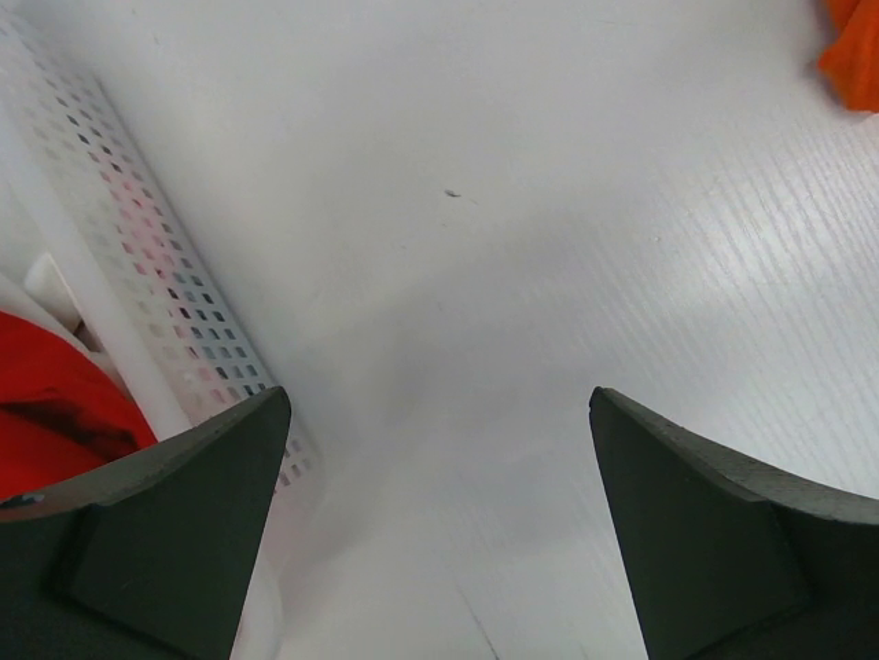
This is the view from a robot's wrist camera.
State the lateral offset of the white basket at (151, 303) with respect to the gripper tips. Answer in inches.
4.5in to the left
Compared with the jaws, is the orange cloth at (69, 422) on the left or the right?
left
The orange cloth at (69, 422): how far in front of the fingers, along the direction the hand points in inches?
0.2in
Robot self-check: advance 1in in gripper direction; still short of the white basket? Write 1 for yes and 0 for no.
1
